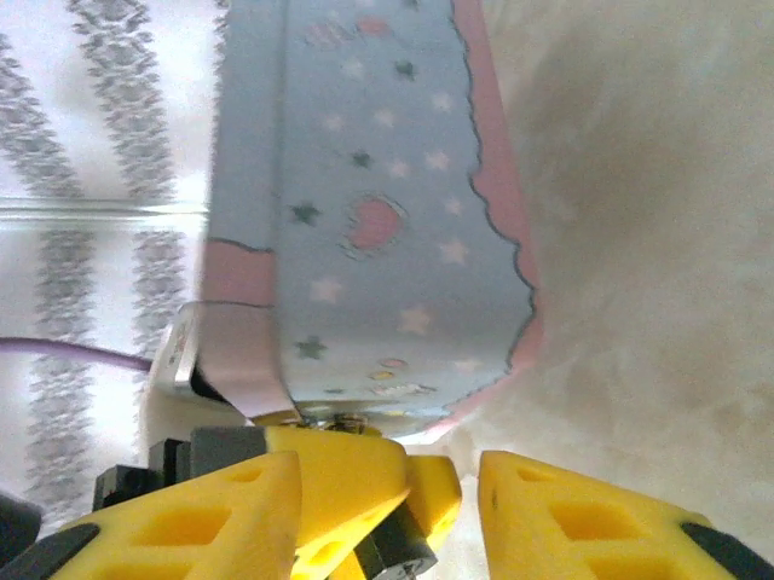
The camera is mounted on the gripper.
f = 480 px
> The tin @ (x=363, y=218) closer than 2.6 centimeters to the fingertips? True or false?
False.
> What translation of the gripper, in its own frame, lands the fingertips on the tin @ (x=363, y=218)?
Left: 0.6 centimeters, up: 4.3 centimeters, forward: 2.9 centimeters.
